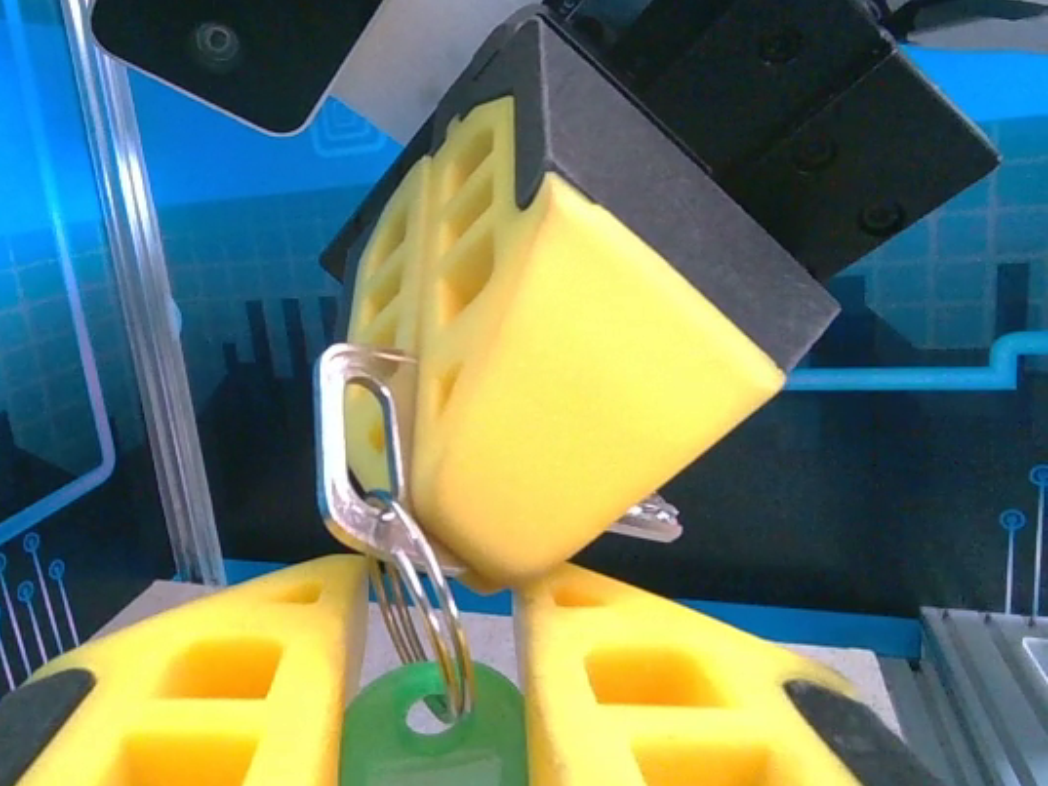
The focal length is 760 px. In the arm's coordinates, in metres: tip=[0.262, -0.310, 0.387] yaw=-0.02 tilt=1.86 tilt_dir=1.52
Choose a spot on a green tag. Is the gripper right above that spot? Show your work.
Green tag: pixel (483, 749)
Where the gripper would land: (433, 597)
Offset right in the picture ≈ 0.004 m
Offset up in the picture ≈ -0.022 m
Picture right, in the arm's axes = (cos(yaw), sin(yaw)) = (cos(-0.02), sin(-0.02)) = (1.000, -0.020)
Picture up, in the arm's axes = (-sin(yaw), cos(yaw)) = (0.020, 1.000)
Move = offset right * picture right + offset up * picture up = 0.004 * (1.000, -0.020) + (-0.022) * (0.020, 1.000) = (0.004, -0.022) m
Goal = tip + move = (0.262, -0.310) + (0.004, -0.022) = (0.266, -0.332) m
Length of the move = sqrt(0.004^2 + (-0.022)^2) = 0.022 m
Lined up (within 0.02 m)? 0.022 >= 0.02, so no
